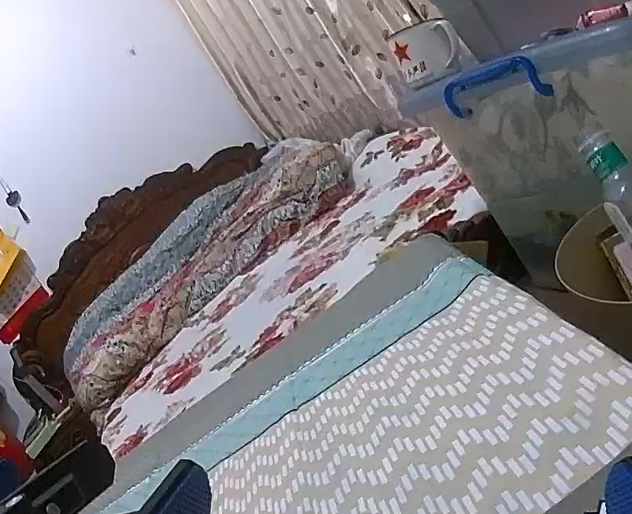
Of point (40, 49) and the zigzag-patterned blanket at (408, 428), which one is farther from the camera?
Point (40, 49).
Tell me how far it is between point (181, 10) and point (79, 283). Use cm. A rough figure will do. Spell it out.
One hundred sixty-one centimetres.
Depth to point (181, 10), please. Use cm. A rough figure will do. Spell it out.
Two hundred fifty-two centimetres.
How far is point (445, 334) from where the picture was taken in cm? A rough figure will do. Spell it out.
Forty-three centimetres.
Which of point (544, 490) and point (158, 190) is at the front, depth-wise?
Point (544, 490).
Distance, point (544, 490) to the zigzag-patterned blanket at (408, 428) in cm? A rough figure will do. Spell it out.
Thirteen centimetres.
point (79, 283) further than 500 centimetres from cam
No.
So how far away from us is point (79, 35) in this picture in cm? A rough figure will do. Spell it out.
Two hundred thirty-four centimetres.
